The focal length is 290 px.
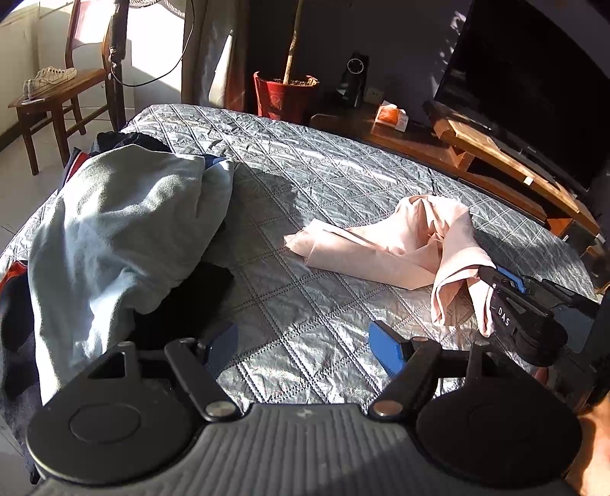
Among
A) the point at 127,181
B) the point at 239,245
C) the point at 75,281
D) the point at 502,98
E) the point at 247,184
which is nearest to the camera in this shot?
the point at 75,281

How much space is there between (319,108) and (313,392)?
1096 mm

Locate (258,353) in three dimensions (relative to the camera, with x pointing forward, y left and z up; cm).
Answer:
(26.3, 4.3, -9.2)

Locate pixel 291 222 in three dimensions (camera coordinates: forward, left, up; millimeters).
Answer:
(385, 17, 50)

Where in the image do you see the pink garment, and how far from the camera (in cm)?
(385,244), 37.8 cm

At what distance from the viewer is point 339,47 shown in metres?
1.02

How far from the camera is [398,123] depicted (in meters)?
1.03

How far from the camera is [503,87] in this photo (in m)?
0.78

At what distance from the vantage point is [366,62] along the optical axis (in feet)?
3.08

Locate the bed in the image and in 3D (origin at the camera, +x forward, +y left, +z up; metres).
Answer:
(305, 190), at (0.436, -0.003, 0.107)

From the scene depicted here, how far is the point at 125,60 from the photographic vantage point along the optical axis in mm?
803

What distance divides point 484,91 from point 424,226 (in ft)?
3.20

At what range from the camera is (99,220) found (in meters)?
0.22

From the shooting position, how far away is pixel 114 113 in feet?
2.63

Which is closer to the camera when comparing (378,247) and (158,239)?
(158,239)

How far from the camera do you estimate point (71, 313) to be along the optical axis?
19.2 centimetres

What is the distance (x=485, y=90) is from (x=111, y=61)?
140.5cm

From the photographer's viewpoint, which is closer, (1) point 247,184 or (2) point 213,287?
(2) point 213,287

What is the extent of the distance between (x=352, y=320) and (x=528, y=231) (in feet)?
1.86
